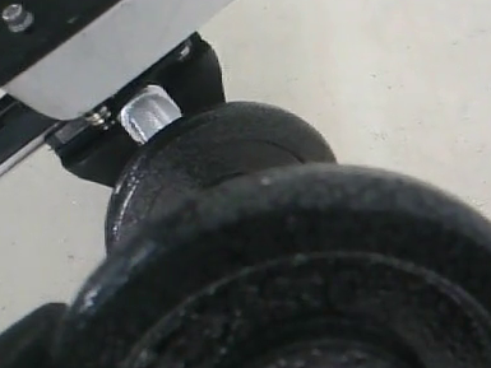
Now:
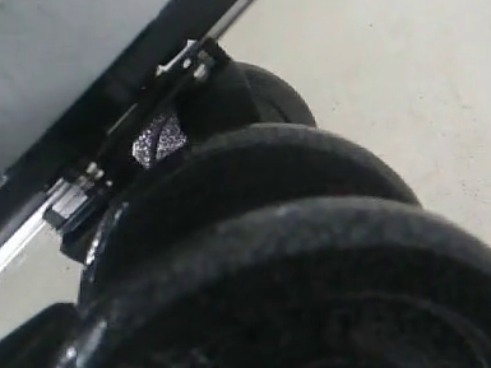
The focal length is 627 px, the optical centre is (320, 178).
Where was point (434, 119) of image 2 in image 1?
[303, 97]
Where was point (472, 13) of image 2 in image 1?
[347, 17]
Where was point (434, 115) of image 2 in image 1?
[303, 94]
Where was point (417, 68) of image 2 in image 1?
[296, 52]
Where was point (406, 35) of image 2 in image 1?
[291, 22]
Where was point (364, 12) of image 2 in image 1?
out of view
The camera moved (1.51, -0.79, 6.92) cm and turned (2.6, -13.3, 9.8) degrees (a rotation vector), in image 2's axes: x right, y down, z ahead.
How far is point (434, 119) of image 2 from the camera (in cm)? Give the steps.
Match in image 1: (303, 97)
Lens distortion: small
Without the rotation = (303, 97) rotated by (-2.6, 13.3, -9.8) degrees = (438, 116)
Disparity in x = 438 - 434 = 4 px, too small to triangulate
Estimated depth ≈ 33.3 cm
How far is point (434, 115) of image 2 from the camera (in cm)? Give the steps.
Match in image 1: (303, 94)
Lens distortion: small
Without the rotation = (303, 94) rotated by (-2.6, 13.3, -9.8) degrees = (437, 113)
Disparity in x = 437 - 434 = 3 px, too small to triangulate
Estimated depth ≈ 33.5 cm
